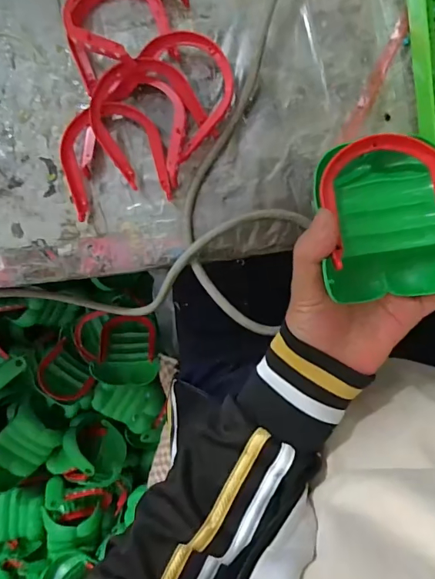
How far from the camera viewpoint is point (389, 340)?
0.932 feet

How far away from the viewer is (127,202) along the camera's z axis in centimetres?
33.0

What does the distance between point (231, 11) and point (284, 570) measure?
1.134ft

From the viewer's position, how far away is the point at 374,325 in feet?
0.937

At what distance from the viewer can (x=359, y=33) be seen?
0.997 feet

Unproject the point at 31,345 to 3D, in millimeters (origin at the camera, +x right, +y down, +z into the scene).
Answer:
(-276, 83, 660)

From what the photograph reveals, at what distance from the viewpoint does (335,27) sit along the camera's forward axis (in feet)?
1.002

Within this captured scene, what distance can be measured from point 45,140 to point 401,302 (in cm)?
27.9

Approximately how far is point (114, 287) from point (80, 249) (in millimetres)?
288

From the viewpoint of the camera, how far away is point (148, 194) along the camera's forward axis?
325 millimetres

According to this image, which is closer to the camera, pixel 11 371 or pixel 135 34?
pixel 135 34

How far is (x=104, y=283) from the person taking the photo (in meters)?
0.610

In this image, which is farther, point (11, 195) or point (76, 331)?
point (76, 331)

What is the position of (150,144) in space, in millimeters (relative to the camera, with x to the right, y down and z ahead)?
(-49, -106, 318)

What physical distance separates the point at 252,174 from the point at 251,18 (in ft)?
0.366

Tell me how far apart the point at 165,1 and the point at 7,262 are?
8.92 inches

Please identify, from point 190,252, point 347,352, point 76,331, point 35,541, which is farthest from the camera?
point 35,541

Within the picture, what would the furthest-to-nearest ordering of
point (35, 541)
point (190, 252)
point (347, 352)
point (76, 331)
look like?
point (35, 541) → point (76, 331) → point (190, 252) → point (347, 352)

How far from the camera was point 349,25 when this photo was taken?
1.000 ft

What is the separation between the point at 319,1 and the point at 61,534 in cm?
73.4

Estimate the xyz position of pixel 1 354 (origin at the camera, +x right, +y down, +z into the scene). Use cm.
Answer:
(-30.0, 8.9, 61.9)

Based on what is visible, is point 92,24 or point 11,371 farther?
point 11,371

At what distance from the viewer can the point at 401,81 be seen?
30.0 centimetres
